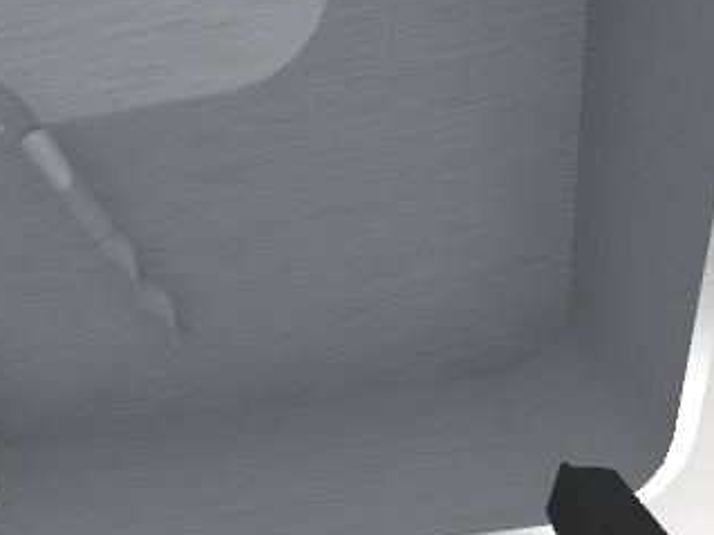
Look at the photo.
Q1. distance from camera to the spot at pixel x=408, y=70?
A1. 14.8 cm

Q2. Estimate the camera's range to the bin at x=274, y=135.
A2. 15.1 cm

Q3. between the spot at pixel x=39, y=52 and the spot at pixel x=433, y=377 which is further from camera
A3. the spot at pixel x=433, y=377

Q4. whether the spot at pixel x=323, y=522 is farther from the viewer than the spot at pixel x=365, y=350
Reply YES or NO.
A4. NO

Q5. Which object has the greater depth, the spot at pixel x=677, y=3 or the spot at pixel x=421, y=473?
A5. the spot at pixel x=421, y=473

